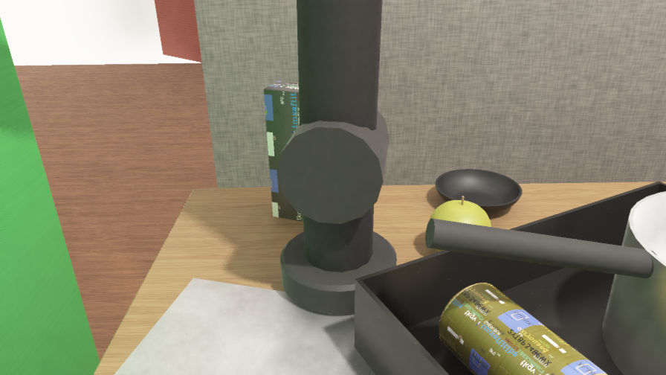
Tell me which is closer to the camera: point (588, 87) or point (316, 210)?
point (316, 210)

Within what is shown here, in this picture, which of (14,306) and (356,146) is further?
(14,306)

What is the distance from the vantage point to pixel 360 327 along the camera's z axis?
1.437ft

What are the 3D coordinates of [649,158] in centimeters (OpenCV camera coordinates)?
(58.9, -5.3, 94.9)

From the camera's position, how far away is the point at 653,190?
1.908 ft

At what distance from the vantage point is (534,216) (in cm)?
67.3

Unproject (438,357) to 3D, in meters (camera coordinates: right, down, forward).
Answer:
(0.092, 0.148, 0.444)

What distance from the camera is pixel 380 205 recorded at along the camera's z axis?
0.71 metres

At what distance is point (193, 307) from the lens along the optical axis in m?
0.51

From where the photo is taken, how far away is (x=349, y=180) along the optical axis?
17.36 inches

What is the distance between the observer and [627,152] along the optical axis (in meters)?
0.94

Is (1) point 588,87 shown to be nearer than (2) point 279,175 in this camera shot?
No

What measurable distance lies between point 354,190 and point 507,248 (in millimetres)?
139

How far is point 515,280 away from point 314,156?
0.26m

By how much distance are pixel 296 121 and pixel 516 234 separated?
318 mm

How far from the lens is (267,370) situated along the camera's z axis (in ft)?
1.43

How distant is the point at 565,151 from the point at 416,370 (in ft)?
2.34
